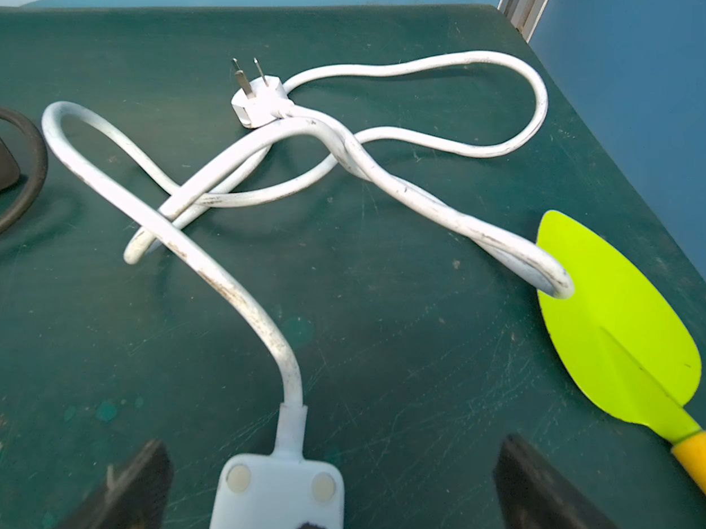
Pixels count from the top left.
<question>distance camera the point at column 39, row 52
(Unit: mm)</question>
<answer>Approximately 283mm.</answer>
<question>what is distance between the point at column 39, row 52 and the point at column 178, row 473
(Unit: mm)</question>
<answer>Approximately 328mm.</answer>
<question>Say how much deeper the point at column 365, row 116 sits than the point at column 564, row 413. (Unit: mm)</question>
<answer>Approximately 93mm.</answer>
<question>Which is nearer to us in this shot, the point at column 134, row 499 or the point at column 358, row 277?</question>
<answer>The point at column 134, row 499.</answer>
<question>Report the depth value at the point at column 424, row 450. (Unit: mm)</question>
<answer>Approximately 170mm.</answer>
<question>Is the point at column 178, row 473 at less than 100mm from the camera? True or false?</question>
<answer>False.</answer>
